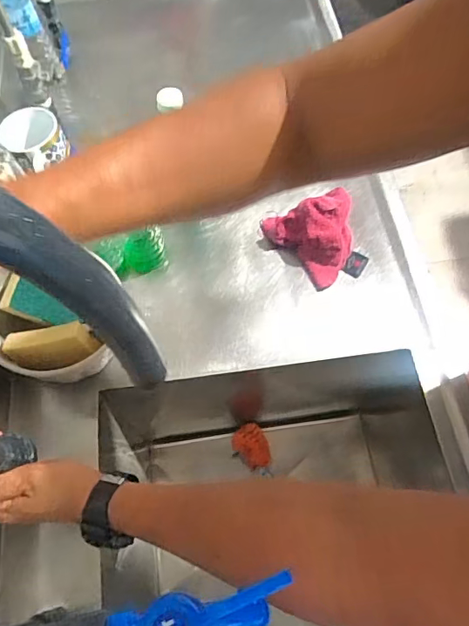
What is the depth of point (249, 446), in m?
0.91
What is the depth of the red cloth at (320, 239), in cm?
71.1
